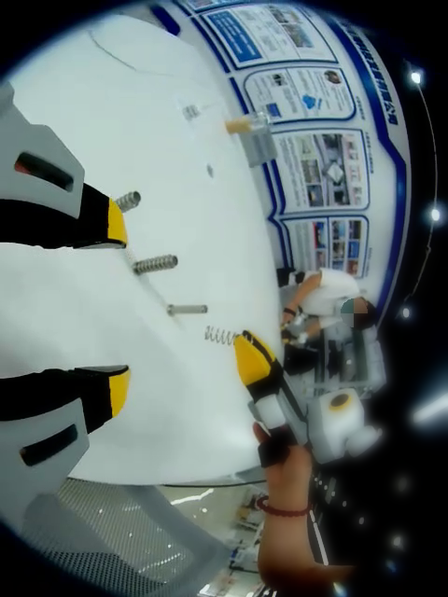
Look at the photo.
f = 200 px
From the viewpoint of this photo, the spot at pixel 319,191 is 169.9 cm away.
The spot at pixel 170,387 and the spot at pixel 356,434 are 25.1 cm apart.
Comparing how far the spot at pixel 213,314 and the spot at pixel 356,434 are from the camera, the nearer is the spot at pixel 356,434.
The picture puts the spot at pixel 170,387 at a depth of 26.7 cm.
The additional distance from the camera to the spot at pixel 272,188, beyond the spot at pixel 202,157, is 148.8 cm.
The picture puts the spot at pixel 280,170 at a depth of 166.8 cm.
